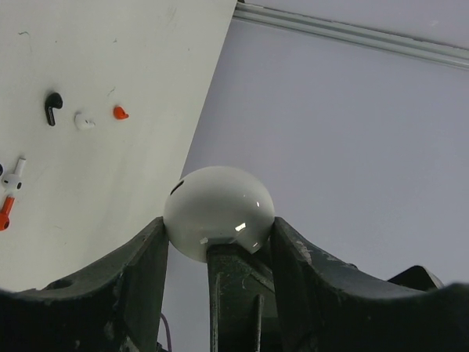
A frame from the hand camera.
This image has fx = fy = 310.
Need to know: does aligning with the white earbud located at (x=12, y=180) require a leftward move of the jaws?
Yep.
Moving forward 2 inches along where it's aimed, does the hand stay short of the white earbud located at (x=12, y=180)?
Yep.
